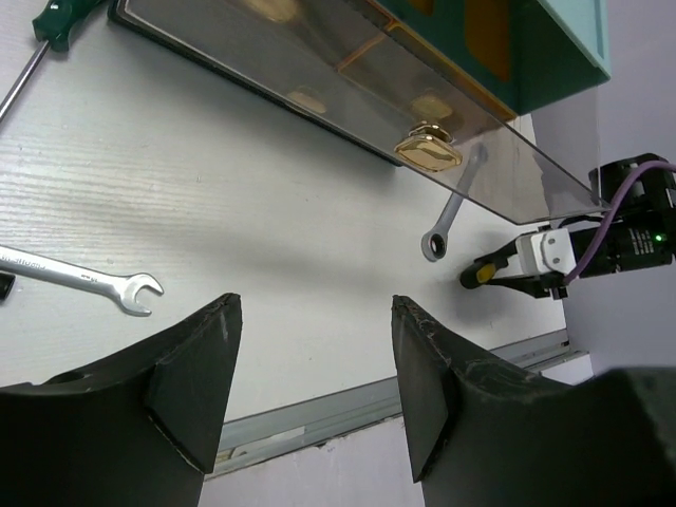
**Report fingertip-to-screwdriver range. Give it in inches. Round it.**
Approximately 11 in

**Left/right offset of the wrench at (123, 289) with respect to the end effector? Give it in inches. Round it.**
Left by 6 in

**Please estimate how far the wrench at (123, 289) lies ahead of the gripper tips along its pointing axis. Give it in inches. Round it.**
Approximately 4 in

